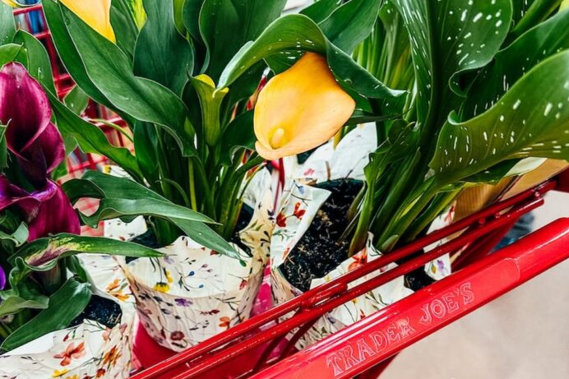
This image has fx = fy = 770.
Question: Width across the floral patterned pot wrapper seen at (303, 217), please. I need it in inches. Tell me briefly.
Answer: Around 6.6 in across.

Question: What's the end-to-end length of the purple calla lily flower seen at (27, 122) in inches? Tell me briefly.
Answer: Roughly 3.4 in.

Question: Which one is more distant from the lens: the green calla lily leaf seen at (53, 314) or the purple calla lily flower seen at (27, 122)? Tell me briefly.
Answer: The green calla lily leaf is the more distant one.

